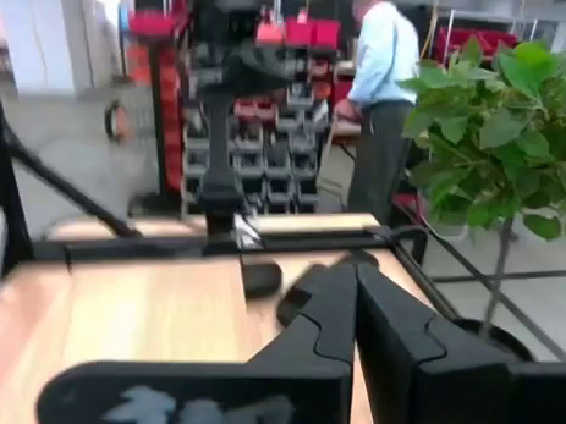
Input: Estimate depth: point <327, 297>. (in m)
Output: Roughly 0.08 metres from the viewpoint.
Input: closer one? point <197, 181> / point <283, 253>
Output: Should be point <283, 253>.
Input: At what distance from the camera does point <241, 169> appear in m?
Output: About 2.39 metres from the camera.
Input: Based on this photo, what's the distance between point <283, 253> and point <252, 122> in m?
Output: Around 1.62 metres, point to point.
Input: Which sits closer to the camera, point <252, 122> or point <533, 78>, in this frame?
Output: Point <533, 78> is nearer.
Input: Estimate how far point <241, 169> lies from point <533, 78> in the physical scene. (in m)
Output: Close to 2.17 metres.
